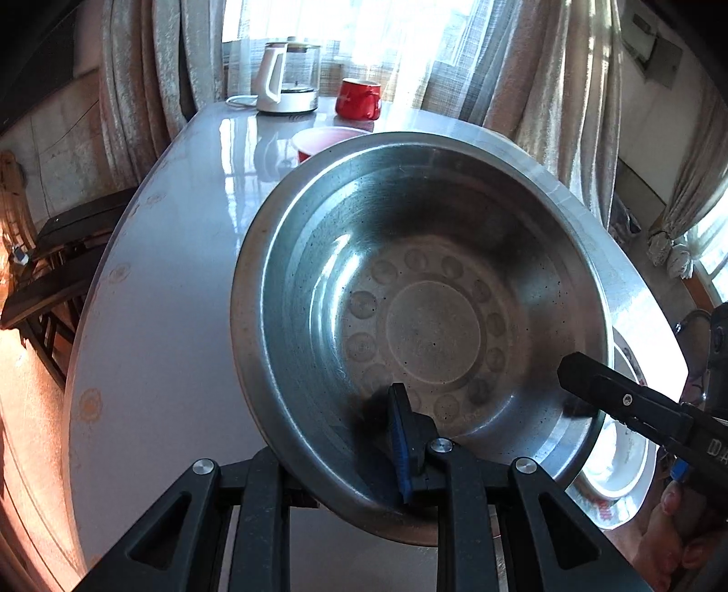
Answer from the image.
Quick one: depth of the tabletop seen at <172, 273>? Tell me briefly. Approximately 19 cm.
Need to know the nearer one: pixel <449, 283> or pixel <365, 184>. Tell me briefly. It's pixel <365, 184>.
distance from camera to pixel <539, 374>? Tell me briefly. Pixel <539, 374> sits about 13 cm away.
In this photo, does pixel <403, 481> lie less than 3 cm from the point the shot was taken from? Write 1 for yes and 0 for no. 0
